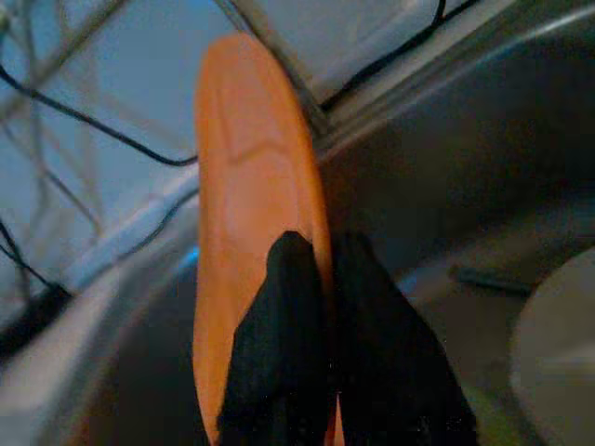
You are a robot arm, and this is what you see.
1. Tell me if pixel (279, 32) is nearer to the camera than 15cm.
No
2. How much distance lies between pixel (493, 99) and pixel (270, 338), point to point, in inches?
11.5in
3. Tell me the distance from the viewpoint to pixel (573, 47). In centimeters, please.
24.5cm
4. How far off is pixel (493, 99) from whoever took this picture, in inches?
11.1in
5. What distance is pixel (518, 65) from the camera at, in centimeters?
26.3cm
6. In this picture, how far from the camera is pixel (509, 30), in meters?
0.268m
